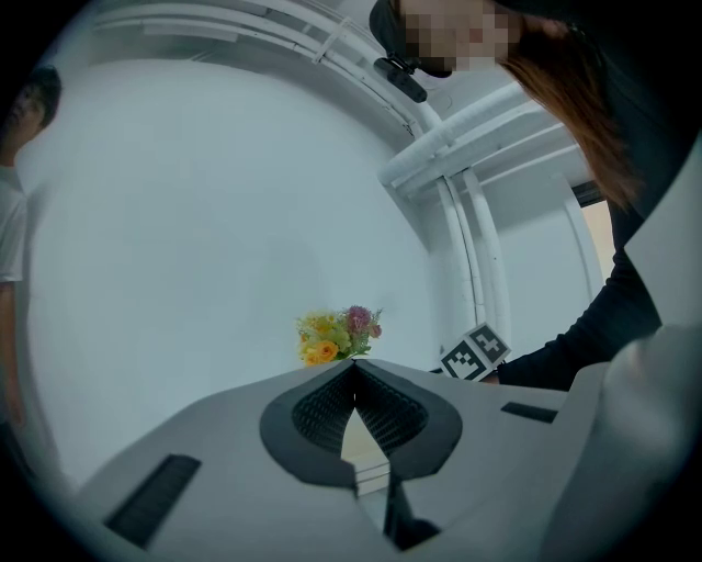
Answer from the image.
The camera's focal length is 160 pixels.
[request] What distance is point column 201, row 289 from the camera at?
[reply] 38.5 cm
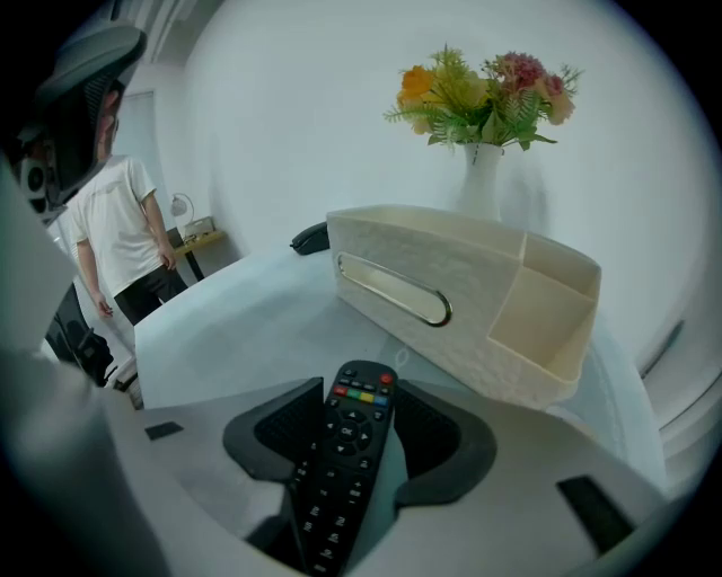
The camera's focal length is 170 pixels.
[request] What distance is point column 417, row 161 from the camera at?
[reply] 35.9 cm
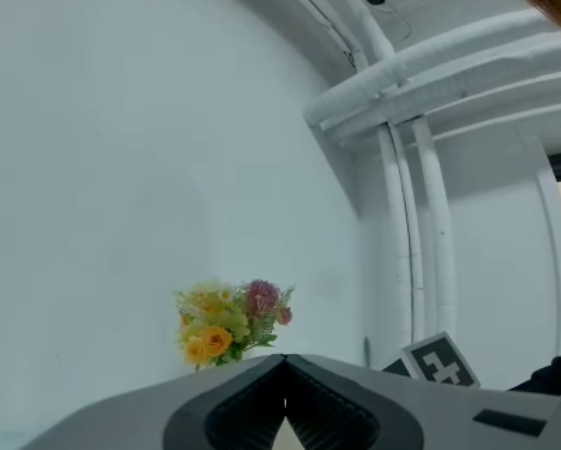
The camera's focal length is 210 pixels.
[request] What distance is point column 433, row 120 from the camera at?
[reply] 113.3 cm
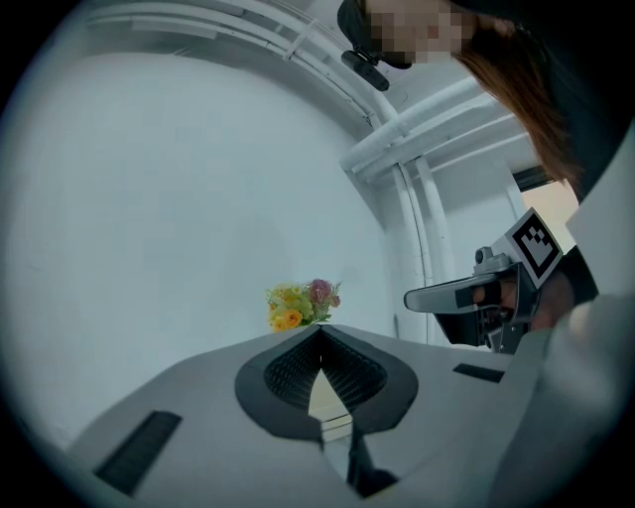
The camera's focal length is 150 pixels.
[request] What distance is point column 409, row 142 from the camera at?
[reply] 83.1 cm
